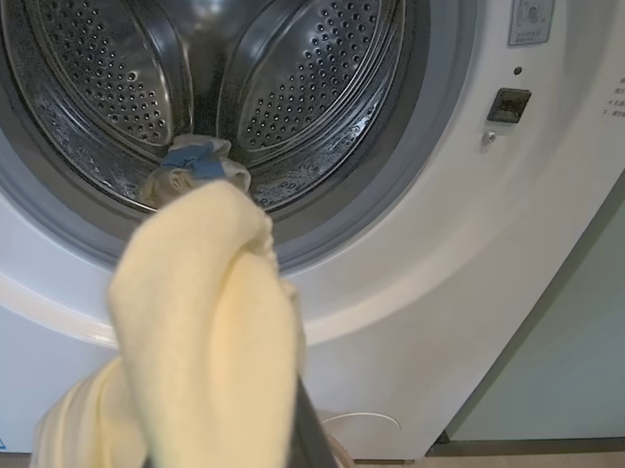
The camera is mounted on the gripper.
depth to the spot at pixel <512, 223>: 351 millimeters.
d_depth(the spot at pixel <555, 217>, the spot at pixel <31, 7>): 79 millimeters.
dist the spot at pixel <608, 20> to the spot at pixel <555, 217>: 139 millimeters.
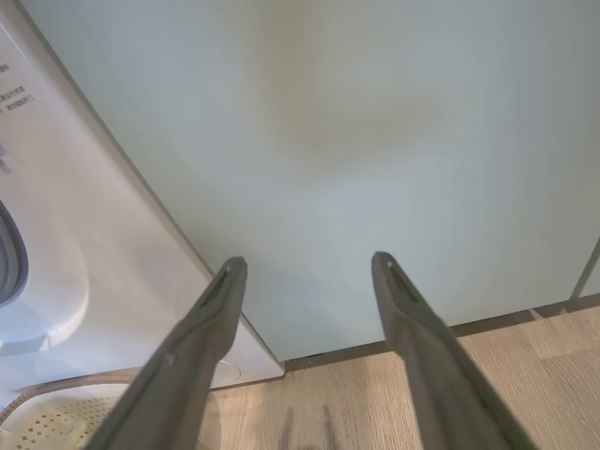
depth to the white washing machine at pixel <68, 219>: 267 millimeters.
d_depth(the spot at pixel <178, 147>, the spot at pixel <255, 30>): 46 millimeters.
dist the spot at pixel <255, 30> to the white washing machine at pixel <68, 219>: 224 millimeters.
